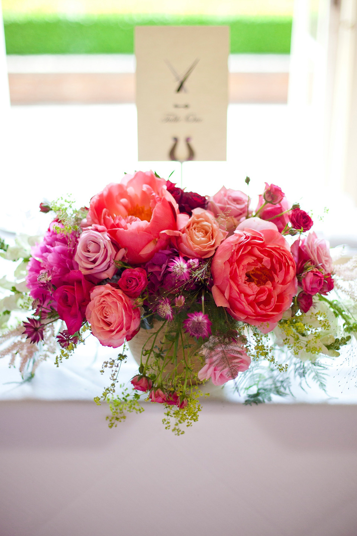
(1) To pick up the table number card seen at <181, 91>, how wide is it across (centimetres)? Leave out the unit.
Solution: 12.4
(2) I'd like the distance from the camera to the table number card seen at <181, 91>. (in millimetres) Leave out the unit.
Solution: 744
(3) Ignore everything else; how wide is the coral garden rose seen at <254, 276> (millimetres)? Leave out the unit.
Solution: 98
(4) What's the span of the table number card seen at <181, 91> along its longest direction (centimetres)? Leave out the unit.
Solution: 18.3
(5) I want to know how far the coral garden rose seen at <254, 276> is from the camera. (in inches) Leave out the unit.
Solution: 21.0
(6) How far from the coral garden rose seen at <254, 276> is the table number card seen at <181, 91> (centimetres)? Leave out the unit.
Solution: 33.5
